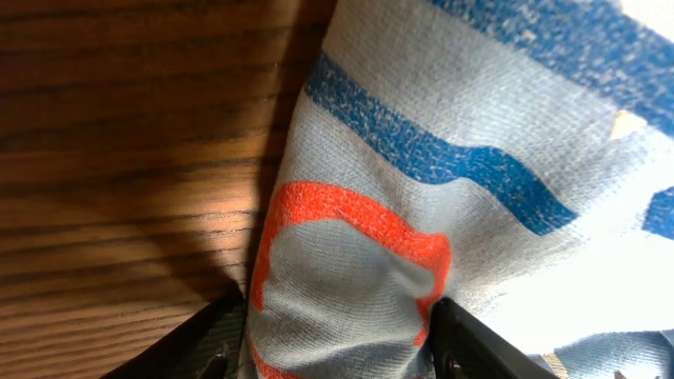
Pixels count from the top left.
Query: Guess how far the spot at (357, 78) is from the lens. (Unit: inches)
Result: 2.5
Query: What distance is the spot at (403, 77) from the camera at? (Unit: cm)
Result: 6.1
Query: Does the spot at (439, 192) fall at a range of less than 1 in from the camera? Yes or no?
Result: no
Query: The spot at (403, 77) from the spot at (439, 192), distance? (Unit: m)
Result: 0.026
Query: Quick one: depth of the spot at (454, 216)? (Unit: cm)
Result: 7.9
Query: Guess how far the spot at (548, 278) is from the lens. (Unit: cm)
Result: 8.7
